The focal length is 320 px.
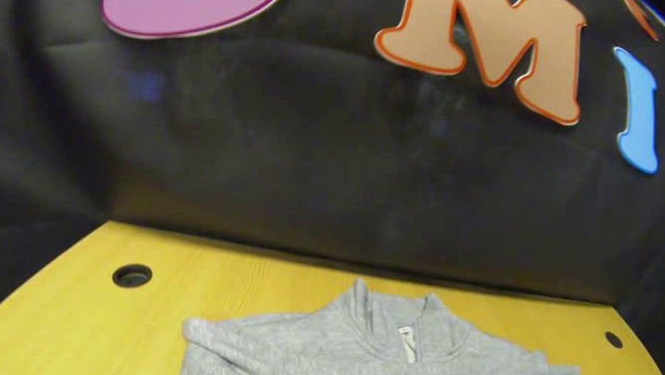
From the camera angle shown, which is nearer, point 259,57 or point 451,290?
point 259,57

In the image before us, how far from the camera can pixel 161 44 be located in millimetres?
324

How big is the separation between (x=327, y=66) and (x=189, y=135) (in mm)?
192

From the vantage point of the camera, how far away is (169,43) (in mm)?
324

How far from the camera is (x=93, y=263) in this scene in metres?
0.323

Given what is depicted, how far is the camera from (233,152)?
0.384m

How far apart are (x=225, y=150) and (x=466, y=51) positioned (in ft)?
1.087

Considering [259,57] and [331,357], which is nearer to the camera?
[331,357]

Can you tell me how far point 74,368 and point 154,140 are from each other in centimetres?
32.3

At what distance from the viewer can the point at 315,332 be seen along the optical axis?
11.19 inches

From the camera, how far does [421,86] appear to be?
1.172 ft

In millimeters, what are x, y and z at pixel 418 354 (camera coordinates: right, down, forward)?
(97, 190, 282)

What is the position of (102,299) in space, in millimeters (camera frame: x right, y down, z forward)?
(-256, 127, 265)

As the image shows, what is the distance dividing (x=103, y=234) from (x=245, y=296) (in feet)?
0.889

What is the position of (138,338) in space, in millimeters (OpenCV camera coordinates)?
(-184, 154, 228)

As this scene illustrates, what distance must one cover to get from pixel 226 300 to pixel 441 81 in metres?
0.387

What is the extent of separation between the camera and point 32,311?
207 millimetres

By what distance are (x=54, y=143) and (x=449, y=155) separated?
56.1cm

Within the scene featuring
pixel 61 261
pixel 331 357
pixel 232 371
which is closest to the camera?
pixel 232 371

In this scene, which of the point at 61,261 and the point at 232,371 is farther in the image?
the point at 61,261

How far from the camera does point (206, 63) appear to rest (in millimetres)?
340

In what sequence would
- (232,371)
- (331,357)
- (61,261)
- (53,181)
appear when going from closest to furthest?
(232,371)
(331,357)
(61,261)
(53,181)

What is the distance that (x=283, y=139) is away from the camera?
1.244ft
